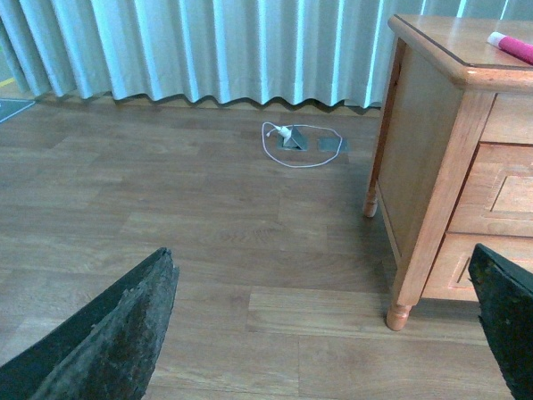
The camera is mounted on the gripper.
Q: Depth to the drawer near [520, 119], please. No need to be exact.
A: roughly 430 millimetres
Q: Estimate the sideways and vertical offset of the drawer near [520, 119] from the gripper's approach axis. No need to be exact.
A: 279 millimetres right, 72 millimetres down
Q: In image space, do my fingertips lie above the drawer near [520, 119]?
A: no
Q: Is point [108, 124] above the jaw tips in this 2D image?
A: yes
